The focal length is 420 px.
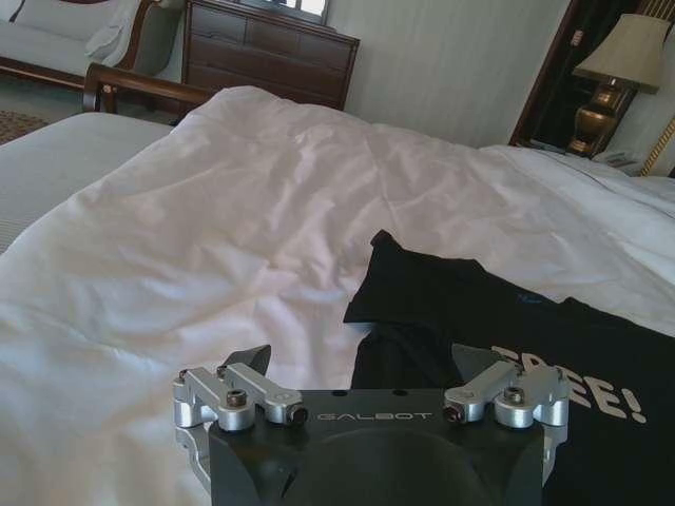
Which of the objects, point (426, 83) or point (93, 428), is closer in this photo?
point (93, 428)

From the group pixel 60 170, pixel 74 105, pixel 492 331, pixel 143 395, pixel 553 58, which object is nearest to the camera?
pixel 143 395

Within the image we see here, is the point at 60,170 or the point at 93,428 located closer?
the point at 93,428

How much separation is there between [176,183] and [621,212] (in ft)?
3.564

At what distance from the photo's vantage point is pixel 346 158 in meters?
1.006

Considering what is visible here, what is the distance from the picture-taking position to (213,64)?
9.162 ft

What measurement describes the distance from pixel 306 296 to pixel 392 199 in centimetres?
43.2

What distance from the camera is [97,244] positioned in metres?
0.423

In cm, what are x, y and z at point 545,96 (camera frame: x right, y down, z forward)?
(166.2, -130.6, 332.3)

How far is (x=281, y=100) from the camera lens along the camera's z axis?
1.485m

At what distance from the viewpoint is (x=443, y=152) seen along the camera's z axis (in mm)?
1377

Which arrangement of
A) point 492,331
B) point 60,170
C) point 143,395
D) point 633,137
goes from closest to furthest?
point 143,395 < point 492,331 < point 60,170 < point 633,137

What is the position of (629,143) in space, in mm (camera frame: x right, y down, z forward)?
(1643, -651, 2337)

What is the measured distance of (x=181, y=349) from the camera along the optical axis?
1.253 feet

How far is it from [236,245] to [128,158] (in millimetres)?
813

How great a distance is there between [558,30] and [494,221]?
315.5 cm

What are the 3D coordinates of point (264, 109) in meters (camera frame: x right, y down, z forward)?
(-0.239, -0.476, 1.321)

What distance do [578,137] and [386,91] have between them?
155.8cm

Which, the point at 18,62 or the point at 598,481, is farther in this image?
the point at 18,62

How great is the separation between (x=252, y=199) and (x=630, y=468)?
1.928 feet

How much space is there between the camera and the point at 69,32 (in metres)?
2.900

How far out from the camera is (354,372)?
39.6 centimetres

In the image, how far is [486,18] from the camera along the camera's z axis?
10.385 ft
